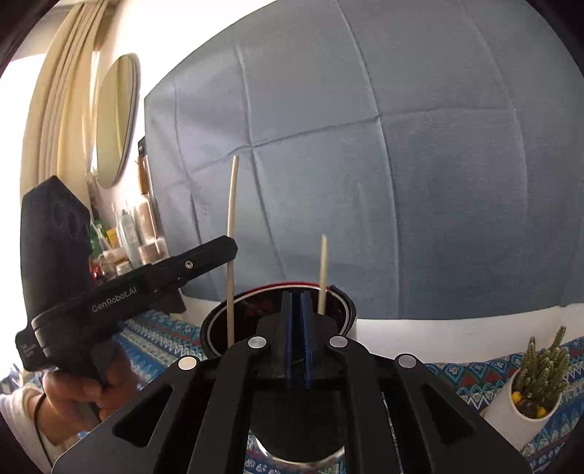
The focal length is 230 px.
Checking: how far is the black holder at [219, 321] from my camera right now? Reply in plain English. The z-distance from the camera to the black holder at [219, 321] is 15.6cm.
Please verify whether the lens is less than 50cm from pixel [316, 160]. yep
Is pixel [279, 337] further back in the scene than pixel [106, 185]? nope
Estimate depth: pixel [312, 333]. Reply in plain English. The camera is separated from pixel [312, 333] by 8.7cm.
